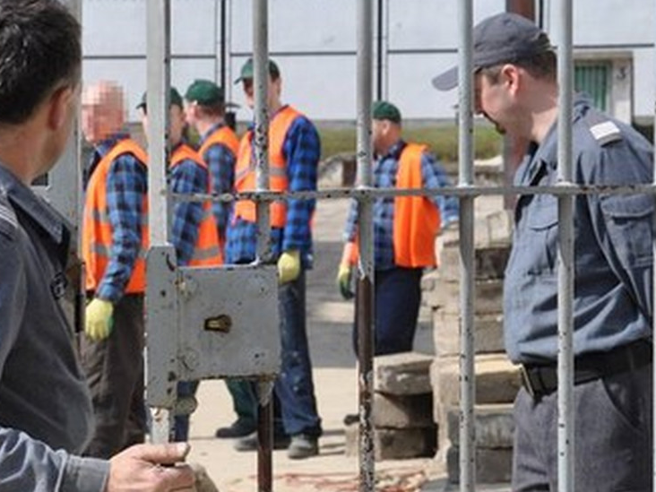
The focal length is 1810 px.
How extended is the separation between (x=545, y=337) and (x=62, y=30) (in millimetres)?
1692

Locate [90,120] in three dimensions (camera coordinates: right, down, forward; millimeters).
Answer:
(-925, -488, 7040)

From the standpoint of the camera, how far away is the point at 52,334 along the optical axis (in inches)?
113

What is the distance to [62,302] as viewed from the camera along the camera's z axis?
300cm

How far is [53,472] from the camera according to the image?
8.78ft

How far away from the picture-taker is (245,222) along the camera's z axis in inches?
347

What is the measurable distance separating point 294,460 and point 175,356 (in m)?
6.58

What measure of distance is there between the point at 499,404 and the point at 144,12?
515cm

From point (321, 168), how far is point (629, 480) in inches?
771

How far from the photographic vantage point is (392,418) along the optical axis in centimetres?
915

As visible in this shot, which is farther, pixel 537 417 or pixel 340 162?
pixel 340 162

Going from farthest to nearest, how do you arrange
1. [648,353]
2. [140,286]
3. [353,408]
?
[353,408], [140,286], [648,353]

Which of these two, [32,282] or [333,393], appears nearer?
[32,282]

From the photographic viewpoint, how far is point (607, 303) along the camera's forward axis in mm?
4137

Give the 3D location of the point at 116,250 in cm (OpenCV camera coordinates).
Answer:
(-82, 2, 702)

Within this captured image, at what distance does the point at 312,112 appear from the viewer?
27.0 m

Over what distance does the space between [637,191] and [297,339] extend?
6449 mm

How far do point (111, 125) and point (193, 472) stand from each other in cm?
433

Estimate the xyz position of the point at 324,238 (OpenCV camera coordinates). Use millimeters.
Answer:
(-41, -94, 23706)

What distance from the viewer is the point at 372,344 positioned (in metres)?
3.02

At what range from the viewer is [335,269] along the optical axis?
21.1 m

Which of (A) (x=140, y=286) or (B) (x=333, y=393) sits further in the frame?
(B) (x=333, y=393)

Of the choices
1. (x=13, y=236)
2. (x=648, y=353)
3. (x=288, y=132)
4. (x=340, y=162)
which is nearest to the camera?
(x=13, y=236)
